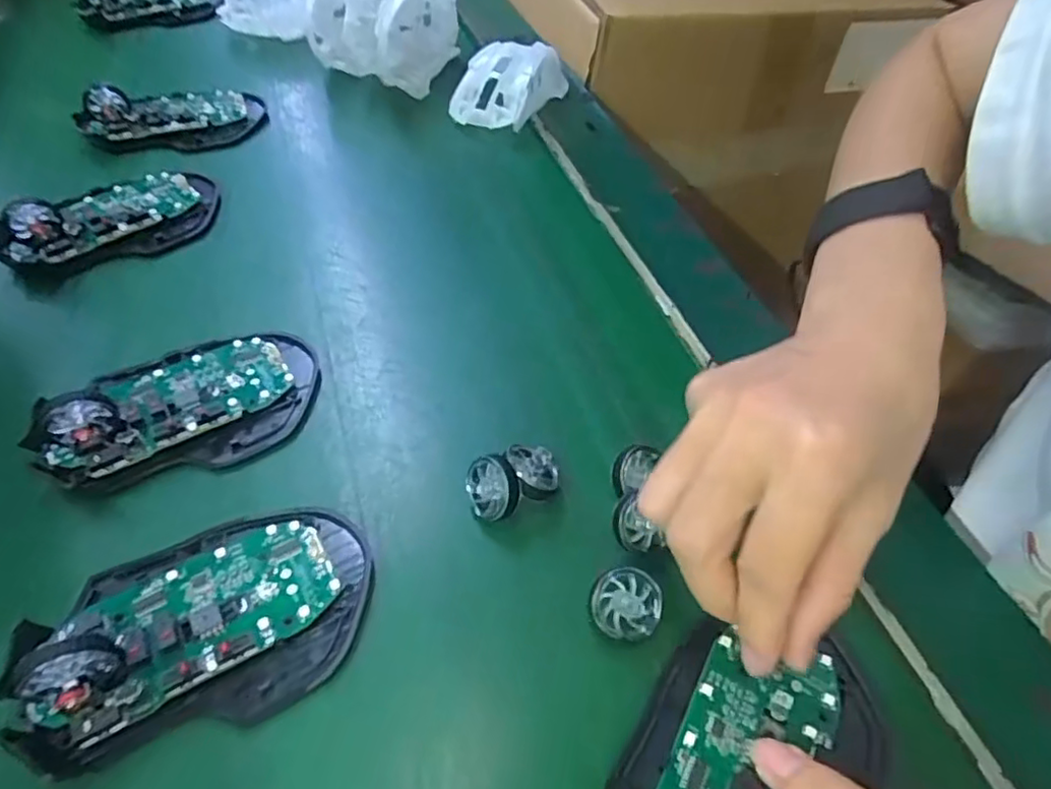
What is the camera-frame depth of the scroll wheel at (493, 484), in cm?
25.4
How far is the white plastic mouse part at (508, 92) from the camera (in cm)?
46.1
